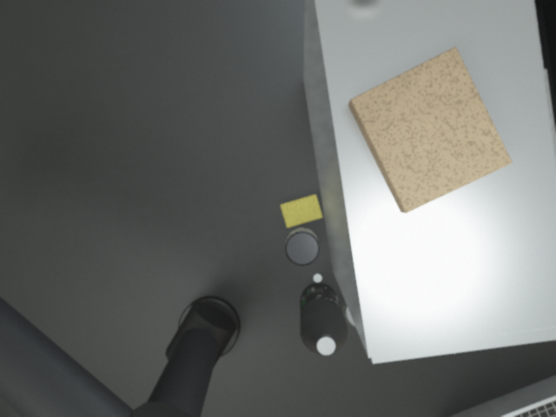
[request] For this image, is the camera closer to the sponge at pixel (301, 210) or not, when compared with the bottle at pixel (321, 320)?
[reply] No
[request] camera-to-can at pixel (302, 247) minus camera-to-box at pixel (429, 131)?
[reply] Approx. 48.7 cm
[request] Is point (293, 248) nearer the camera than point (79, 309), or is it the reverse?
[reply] Point (293, 248)
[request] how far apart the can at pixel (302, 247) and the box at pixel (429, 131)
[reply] Approx. 52.1 cm
